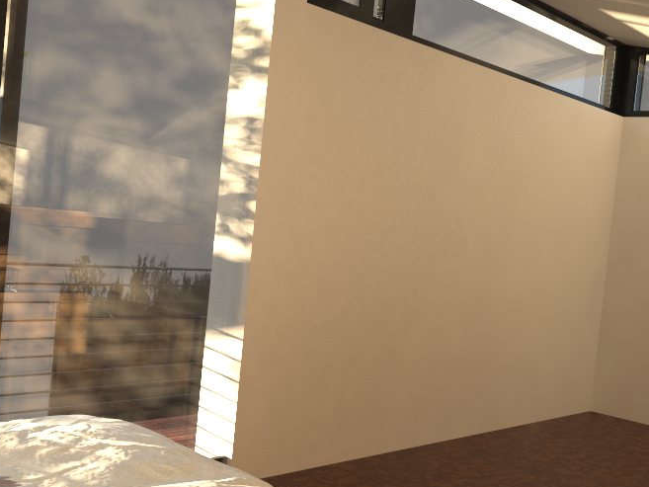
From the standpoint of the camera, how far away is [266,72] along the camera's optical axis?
3.55 meters

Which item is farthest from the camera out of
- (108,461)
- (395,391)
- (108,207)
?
(395,391)

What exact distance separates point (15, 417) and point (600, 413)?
12.7 ft

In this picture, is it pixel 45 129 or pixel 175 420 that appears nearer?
pixel 45 129

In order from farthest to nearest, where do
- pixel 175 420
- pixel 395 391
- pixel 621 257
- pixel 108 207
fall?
pixel 621 257
pixel 395 391
pixel 175 420
pixel 108 207

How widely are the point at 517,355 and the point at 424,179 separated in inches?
53.3

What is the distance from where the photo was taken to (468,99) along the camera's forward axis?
443 cm

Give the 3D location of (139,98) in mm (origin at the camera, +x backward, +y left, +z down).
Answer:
(-3210, 637, -507)

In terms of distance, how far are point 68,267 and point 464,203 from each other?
2.12 m

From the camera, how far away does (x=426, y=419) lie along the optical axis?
4.43 m

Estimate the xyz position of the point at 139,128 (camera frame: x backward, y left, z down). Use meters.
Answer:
(-3.22, 0.64, -0.40)

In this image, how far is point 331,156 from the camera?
3.82m

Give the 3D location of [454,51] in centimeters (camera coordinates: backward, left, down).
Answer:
(-445, -67, -98)

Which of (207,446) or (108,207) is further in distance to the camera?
(207,446)

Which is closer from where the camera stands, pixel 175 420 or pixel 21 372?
pixel 21 372

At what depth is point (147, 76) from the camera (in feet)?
10.6

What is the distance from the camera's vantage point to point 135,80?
3194 mm

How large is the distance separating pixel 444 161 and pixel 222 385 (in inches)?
62.8

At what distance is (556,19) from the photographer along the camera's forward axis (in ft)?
16.7

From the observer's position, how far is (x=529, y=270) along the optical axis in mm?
4974

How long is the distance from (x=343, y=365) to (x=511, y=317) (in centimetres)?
133

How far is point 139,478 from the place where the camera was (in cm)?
174

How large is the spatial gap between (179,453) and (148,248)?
4.97ft
